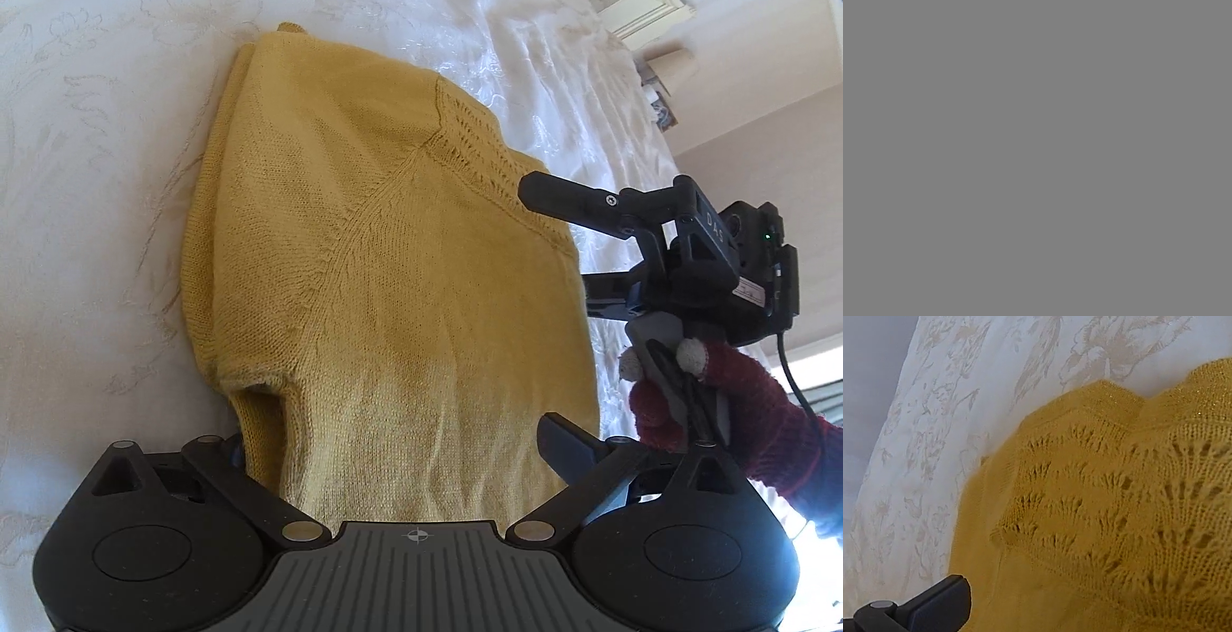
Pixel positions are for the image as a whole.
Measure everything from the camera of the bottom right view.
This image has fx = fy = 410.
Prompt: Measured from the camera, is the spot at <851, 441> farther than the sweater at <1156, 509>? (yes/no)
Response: Yes

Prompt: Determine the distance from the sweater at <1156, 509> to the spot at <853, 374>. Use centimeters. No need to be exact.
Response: The distance is about 147cm.

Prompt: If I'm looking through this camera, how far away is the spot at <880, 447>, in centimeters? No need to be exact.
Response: That's 70cm.

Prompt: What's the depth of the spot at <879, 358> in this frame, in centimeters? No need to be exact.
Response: About 140cm.

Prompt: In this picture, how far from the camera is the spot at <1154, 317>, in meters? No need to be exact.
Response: Maybe 0.20m.

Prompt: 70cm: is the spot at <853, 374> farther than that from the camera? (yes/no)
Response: Yes

